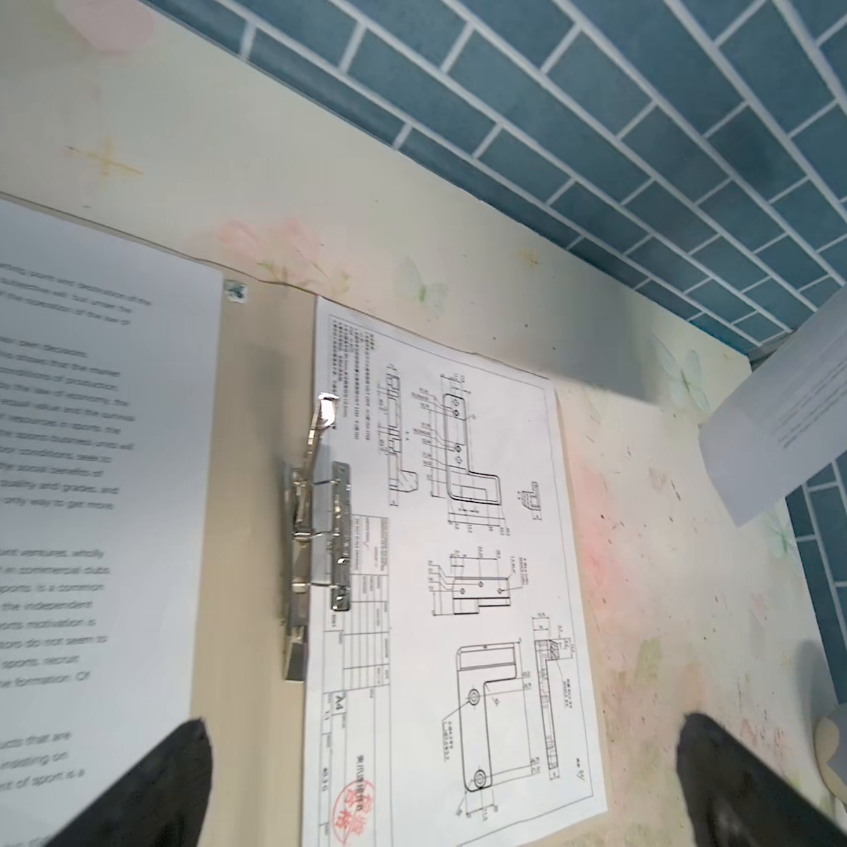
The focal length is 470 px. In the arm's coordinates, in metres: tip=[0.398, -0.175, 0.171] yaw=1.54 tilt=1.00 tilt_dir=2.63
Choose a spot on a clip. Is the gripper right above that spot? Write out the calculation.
Clip: at (320, 543)
Going straight down, the gripper lands at: (232, 692)
Gap right in the picture ≈ 0.034 m
Gap up in the picture ≈ 0.066 m
Picture right, in the arm's axes = (cos(yaw), sin(yaw)) = (cos(1.54), sin(1.54)) = (0.031, 1.000)
Picture up, in the arm's axes = (-sin(yaw), cos(yaw)) = (-1.000, 0.031)
Move = gap right · picture right + gap up · picture up = 0.034 · (0.031, 1.000) + 0.066 · (-1.000, 0.031) = (-0.065, 0.036) m
Target = tip + move = (0.398, -0.175) + (-0.065, 0.036) = (0.333, -0.139) m
Distance to move = √((-0.065)² + 0.036²) = 0.074 m
Lined up (within 0.02 m)? 0.074 ≥ 0.02, so no
